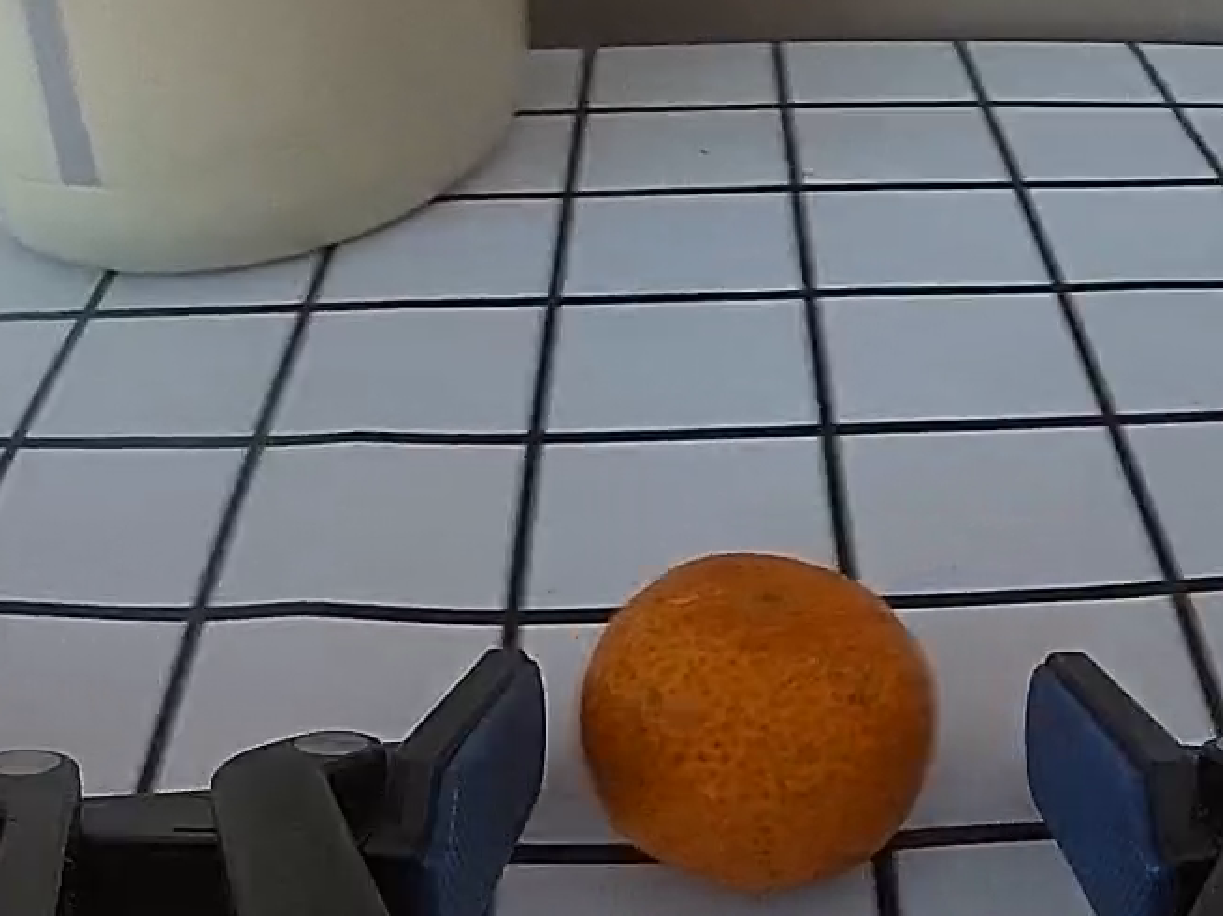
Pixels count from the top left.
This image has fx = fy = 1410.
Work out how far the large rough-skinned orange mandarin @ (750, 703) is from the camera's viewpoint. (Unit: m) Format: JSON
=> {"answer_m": 0.124}
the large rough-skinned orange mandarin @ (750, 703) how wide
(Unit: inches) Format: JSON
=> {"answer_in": 1.3}
